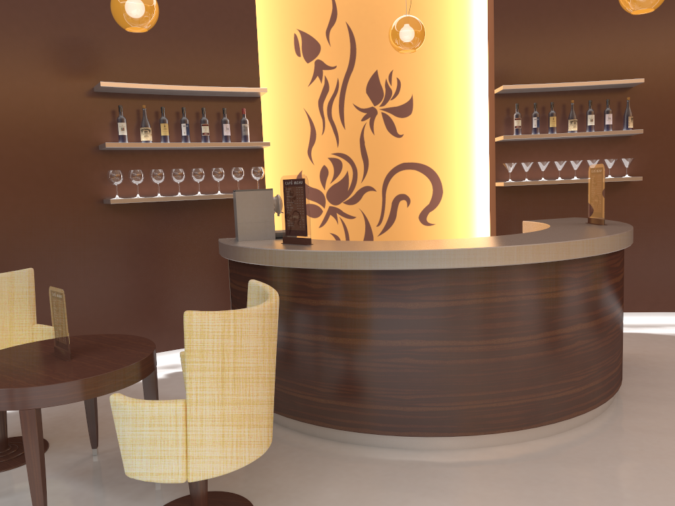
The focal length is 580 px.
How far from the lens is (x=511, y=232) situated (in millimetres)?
5662

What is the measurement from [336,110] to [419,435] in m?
3.82

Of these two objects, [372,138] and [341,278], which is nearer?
[341,278]

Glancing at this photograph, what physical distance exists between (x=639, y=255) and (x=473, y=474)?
3687 millimetres

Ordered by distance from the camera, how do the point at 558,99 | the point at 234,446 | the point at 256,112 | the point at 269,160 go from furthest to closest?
1. the point at 269,160
2. the point at 558,99
3. the point at 256,112
4. the point at 234,446

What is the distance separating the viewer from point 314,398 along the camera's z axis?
130 inches

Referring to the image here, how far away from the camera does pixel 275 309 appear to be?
2.39m

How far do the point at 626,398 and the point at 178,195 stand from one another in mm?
3610

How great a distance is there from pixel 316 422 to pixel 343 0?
4.38m

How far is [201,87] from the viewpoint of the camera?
4684mm

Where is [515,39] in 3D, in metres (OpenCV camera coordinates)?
(1.66, -1.99, 5.46)

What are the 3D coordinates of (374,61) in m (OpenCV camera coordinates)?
(0.38, -1.98, 6.04)

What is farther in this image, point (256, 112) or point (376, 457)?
point (256, 112)

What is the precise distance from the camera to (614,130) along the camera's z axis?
551 cm

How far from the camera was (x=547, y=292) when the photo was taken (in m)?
3.12

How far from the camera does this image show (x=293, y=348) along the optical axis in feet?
11.0

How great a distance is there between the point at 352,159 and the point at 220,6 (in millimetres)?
1976

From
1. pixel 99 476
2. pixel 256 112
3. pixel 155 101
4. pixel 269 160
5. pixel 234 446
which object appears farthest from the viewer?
pixel 269 160

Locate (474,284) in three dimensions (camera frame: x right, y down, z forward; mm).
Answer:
(706, 162, 3019)

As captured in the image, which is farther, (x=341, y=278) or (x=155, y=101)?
(x=155, y=101)

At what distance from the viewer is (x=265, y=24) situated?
5.82 m

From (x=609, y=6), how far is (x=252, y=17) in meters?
3.27

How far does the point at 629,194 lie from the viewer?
18.3 ft
